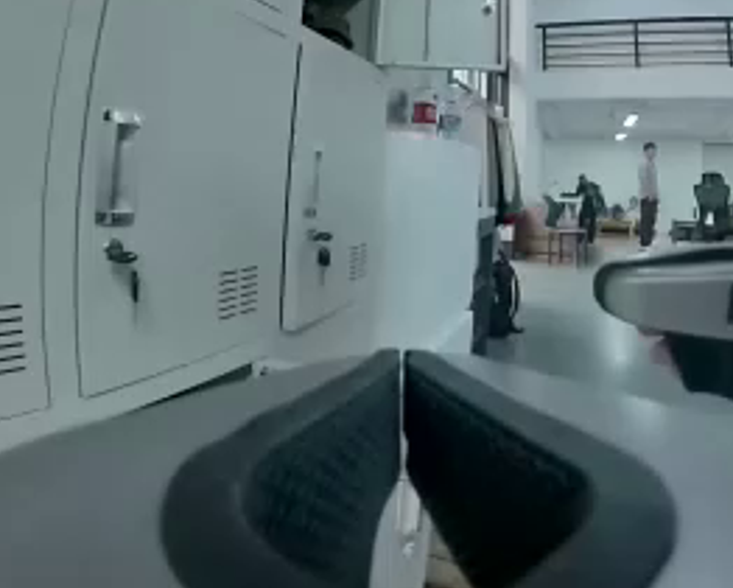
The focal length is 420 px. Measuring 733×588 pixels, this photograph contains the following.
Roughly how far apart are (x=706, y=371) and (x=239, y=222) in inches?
19.21

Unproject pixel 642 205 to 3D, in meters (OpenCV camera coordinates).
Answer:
(3.384, -0.883, 4.573)

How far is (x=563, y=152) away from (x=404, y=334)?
4983 mm

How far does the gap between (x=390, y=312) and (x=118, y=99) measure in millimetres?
713

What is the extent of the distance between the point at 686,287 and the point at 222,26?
1.662ft

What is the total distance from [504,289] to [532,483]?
7.737 ft

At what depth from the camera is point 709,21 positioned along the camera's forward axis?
12.230 ft

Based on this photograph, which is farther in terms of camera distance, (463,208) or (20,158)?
(463,208)

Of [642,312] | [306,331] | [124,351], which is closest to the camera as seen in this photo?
[642,312]

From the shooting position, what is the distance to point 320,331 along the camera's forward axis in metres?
0.729

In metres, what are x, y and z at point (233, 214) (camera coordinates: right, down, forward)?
(-0.165, -0.092, 0.509)

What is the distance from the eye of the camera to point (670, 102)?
4.242 meters

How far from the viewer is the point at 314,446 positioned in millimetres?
82

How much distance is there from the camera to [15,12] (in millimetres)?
236

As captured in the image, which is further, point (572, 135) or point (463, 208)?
point (572, 135)

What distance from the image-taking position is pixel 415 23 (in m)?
0.712

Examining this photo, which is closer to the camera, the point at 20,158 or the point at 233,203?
the point at 20,158

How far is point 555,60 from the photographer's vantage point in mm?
4540

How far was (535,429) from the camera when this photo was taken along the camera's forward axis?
0.074 m

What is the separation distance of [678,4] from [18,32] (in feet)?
21.609

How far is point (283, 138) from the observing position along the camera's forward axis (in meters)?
0.556

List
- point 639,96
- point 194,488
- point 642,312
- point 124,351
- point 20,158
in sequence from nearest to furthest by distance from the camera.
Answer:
point 194,488 < point 642,312 < point 20,158 < point 124,351 < point 639,96

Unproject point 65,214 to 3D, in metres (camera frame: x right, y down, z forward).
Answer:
(-0.267, -0.053, 0.335)
